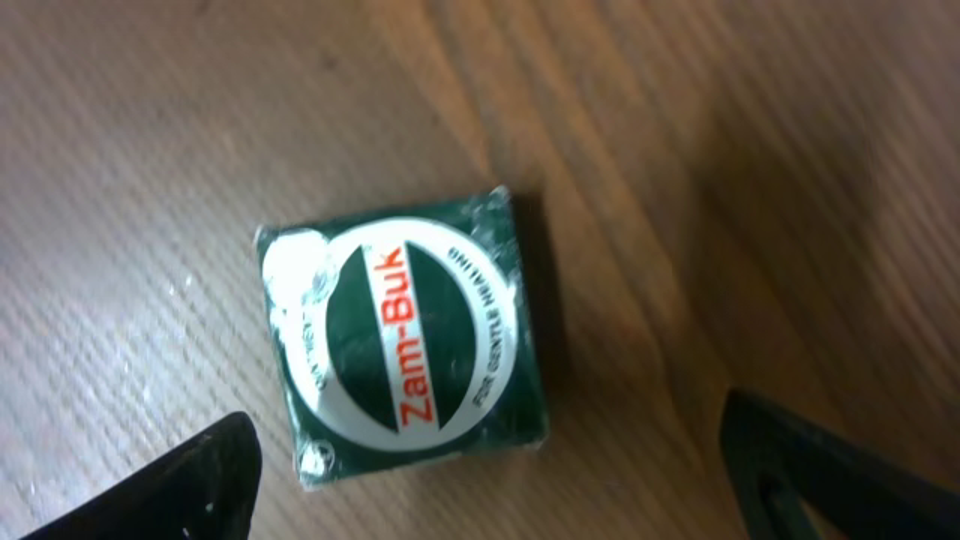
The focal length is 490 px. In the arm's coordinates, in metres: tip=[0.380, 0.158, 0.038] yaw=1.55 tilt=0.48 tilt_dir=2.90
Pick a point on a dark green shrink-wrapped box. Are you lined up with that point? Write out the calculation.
Dark green shrink-wrapped box: at (395, 282)
Spot straight below the gripper: (464, 416)
Offset right in the image: about -0.017 m
Offset up in the image: about 0.032 m
Image right, in the arm's axes = (cos(yaw), sin(yaw)) = (cos(1.55), sin(1.55)) = (0.021, 1.000)
Image up, in the arm's axes = (-sin(yaw), cos(yaw)) = (-1.000, 0.021)
Move = offset right * image right + offset up * image up = -0.017 * (0.021, 1.000) + 0.032 * (-1.000, 0.021) = (-0.032, -0.016) m
Target = tip + move = (0.380, 0.158) + (-0.032, -0.016) = (0.348, 0.142) m
Distance to move = sqrt((-0.032)^2 + (-0.016)^2) = 0.036 m
Lined up (within 0.02 m)? 0.036 >= 0.02, so no
